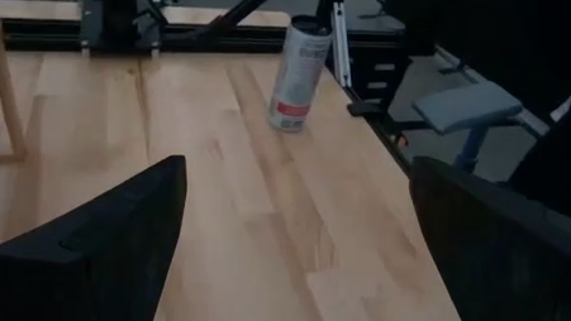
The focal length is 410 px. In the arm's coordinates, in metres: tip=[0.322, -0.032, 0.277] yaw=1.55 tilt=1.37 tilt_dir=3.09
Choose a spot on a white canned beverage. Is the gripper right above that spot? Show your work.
White canned beverage: pixel (309, 36)
Where the gripper would land: below the picture
Gap right in the picture ≈ 0.054 m
Gap up in the picture ≈ 0.382 m
Picture right, in the arm's axes = (cos(yaw), sin(yaw)) = (cos(1.55), sin(1.55)) = (0.021, 1.000)
Picture up, in the arm's axes = (-sin(yaw), cos(yaw)) = (-1.000, 0.021)
Move = gap right × picture right + gap up × picture up = 0.054 × (0.021, 1.000) + 0.382 × (-1.000, 0.021) = (-0.381, 0.062) m
New position = tip + move = (0.322, -0.032) + (-0.381, 0.062) = (-0.059, 0.030) m
Length of the move = √((-0.381)² + 0.062²) = 0.386 m
Lined up (within 0.02 m)? 0.386 ≥ 0.02, so no
